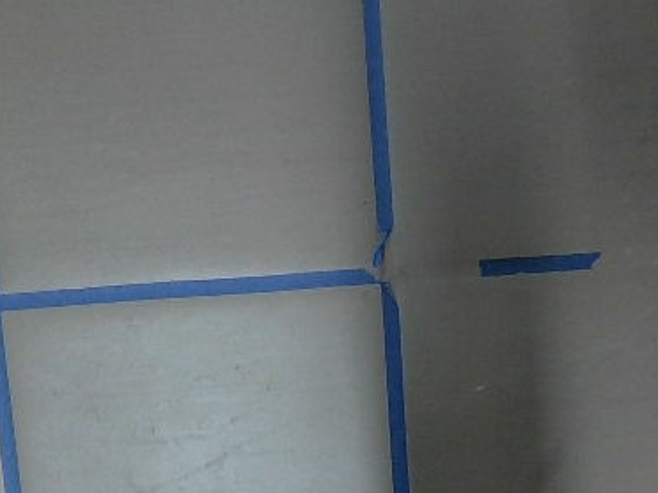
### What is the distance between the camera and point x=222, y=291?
0.499 m, roughly.

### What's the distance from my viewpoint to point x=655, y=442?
Depth: 0.496 m.

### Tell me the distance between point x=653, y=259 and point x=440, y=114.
approx 0.157 m

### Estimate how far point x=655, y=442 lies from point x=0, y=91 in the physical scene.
~0.448 m

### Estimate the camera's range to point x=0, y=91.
Maybe 0.497 m.

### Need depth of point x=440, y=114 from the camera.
About 0.491 m.

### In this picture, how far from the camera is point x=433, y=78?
Depth: 0.491 m.

